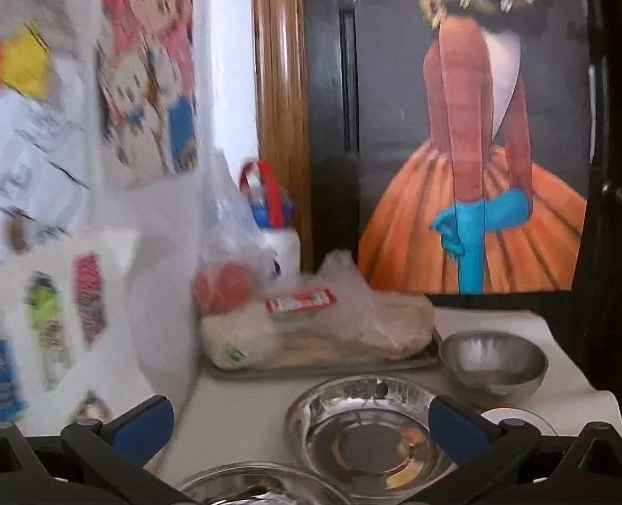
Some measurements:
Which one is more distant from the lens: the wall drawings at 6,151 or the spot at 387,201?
spot at 387,201
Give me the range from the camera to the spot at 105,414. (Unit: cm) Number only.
23.6
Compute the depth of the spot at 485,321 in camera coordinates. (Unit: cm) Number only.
56.4
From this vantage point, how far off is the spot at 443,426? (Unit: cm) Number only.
11.1
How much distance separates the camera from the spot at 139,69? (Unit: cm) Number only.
30.9
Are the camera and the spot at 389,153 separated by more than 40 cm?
Yes
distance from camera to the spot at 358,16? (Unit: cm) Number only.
71.5
